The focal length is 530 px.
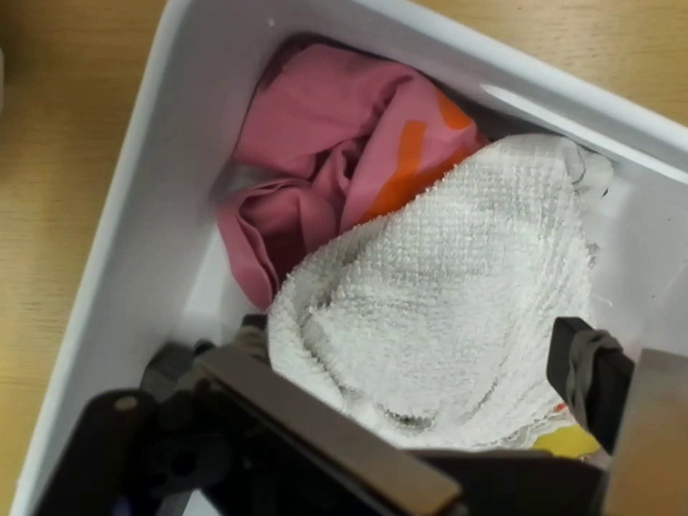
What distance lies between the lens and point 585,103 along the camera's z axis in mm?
141

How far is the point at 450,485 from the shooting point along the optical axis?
75 millimetres

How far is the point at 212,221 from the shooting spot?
1.001ft

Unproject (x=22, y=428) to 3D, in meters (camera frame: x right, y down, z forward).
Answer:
(-0.234, 0.124, 0.369)

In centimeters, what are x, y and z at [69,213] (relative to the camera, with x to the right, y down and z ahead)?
(-17.0, -2.7, 31.6)

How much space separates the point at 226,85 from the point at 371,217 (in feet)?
0.310

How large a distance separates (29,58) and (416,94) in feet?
0.716

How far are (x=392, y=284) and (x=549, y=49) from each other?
0.156 metres

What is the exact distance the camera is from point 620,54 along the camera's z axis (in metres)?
0.285

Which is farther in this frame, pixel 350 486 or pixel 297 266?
pixel 297 266

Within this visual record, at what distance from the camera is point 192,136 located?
0.186 meters

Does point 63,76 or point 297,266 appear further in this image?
point 63,76

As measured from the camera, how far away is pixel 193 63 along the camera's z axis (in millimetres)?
155

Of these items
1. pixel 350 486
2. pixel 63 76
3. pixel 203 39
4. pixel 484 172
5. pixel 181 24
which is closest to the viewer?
pixel 350 486

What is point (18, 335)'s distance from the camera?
1.127 ft

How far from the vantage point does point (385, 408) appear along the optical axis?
0.238 metres

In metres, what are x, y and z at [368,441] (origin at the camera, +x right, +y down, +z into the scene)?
(0.004, 0.031, 0.088)

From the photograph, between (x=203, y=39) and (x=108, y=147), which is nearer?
(x=203, y=39)

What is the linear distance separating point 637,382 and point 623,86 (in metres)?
0.229

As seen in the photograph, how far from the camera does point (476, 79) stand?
18.6cm

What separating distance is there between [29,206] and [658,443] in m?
0.339

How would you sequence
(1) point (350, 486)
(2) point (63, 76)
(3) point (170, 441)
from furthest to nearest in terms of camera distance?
(2) point (63, 76) > (3) point (170, 441) > (1) point (350, 486)

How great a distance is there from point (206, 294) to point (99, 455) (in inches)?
9.91
